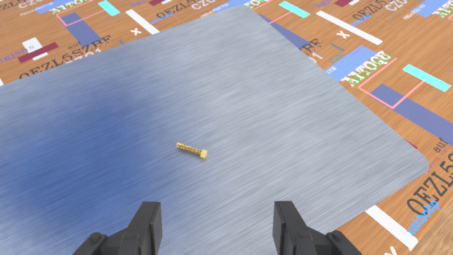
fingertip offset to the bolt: 1 inch left, 0 inches up and 3 inches forward.
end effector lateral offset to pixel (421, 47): 9 inches right.
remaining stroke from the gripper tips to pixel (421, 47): 7 inches.
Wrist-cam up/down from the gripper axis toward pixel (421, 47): Up.
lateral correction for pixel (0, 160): Left.
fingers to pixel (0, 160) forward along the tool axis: 4 inches.
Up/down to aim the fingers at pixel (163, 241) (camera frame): Down.
